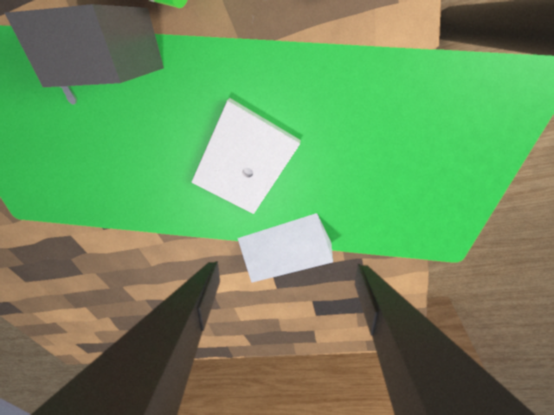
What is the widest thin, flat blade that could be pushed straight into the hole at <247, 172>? 0.011 m
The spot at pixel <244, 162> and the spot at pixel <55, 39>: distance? 0.149 m
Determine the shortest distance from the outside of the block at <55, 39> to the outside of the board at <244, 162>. 0.056 m
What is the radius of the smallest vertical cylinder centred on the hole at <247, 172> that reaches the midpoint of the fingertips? 0.055 m
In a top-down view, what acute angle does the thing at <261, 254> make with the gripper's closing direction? 25 degrees
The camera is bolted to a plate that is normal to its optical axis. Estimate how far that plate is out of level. 35 degrees
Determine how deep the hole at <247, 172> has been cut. 0.004 m
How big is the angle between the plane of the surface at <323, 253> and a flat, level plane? 33 degrees
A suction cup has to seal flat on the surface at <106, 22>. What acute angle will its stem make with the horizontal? 0 degrees
